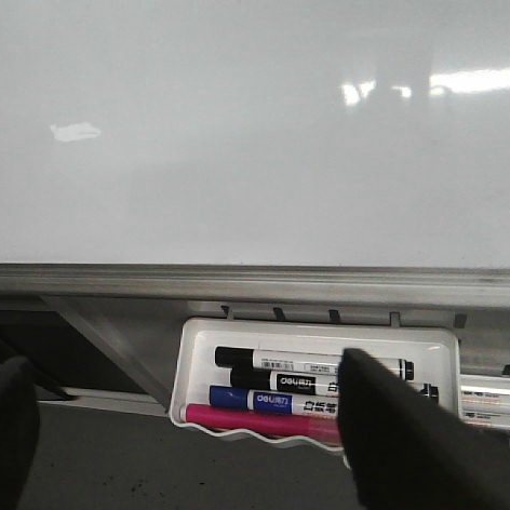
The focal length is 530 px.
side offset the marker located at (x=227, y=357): 3.6 centimeters to the right.
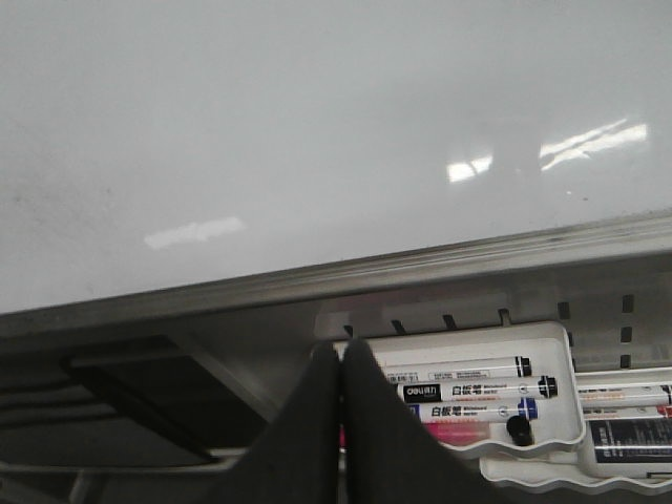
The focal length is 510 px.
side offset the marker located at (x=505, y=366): 12.3 centimeters to the right.
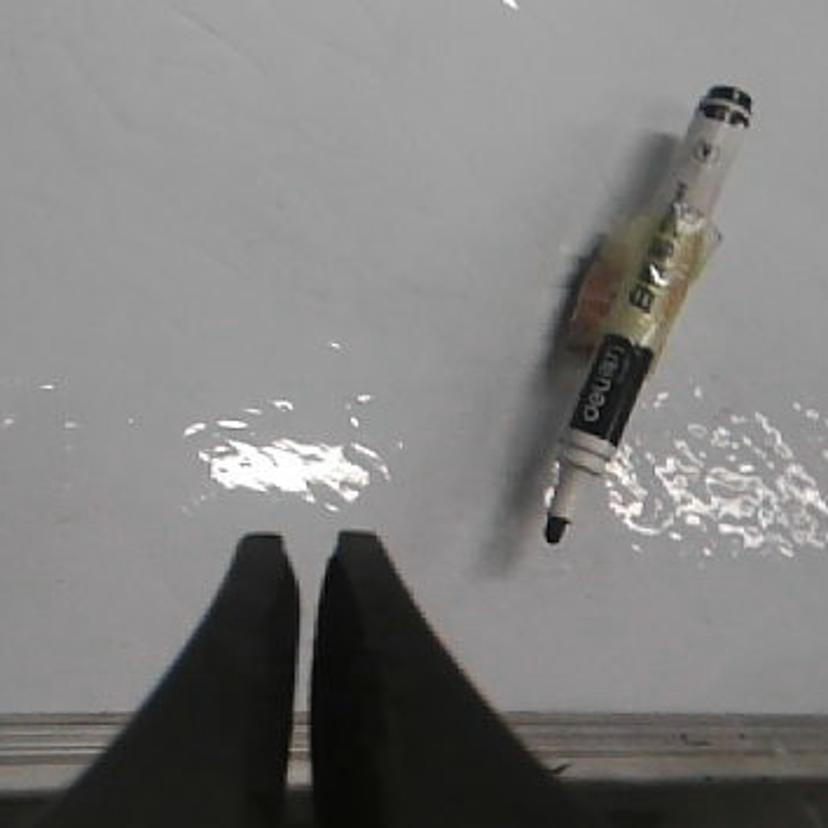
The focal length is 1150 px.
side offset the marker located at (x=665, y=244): 9.5 centimeters to the right.
